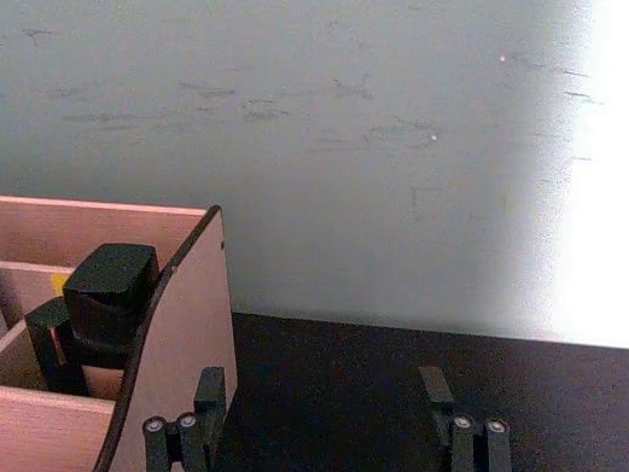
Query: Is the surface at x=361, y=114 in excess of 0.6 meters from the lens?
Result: no
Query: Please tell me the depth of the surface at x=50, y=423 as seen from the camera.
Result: 18.8 centimeters
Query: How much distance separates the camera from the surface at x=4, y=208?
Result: 28.1 centimeters
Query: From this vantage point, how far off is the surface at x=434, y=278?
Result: 38.0 centimeters
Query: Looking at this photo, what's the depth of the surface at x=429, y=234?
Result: 36.2 centimeters
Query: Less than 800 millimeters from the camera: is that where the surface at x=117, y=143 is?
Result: yes
